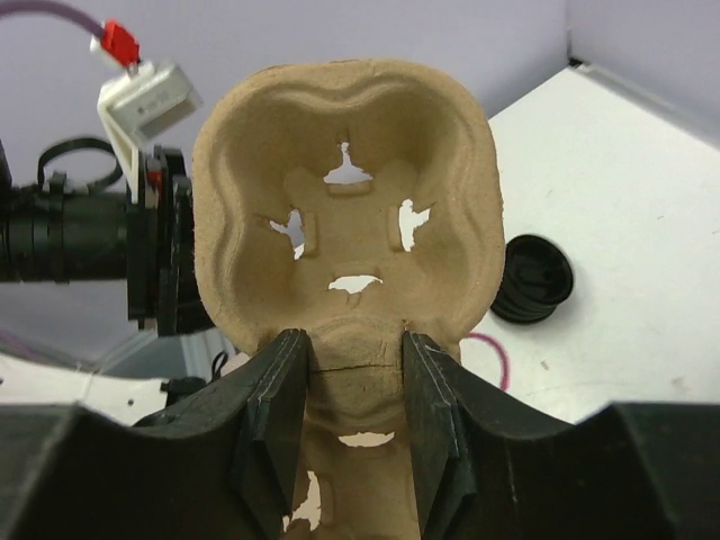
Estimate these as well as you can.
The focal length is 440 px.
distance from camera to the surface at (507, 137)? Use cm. approx. 71.6 centimetres
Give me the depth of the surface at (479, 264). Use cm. approx. 14.2 centimetres
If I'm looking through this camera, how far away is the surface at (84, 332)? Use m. approx. 0.764 metres
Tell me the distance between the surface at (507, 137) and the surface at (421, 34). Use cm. approx. 21.2 centimetres
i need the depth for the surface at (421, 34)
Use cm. approx. 64.4 centimetres
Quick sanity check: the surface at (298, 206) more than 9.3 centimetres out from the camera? yes
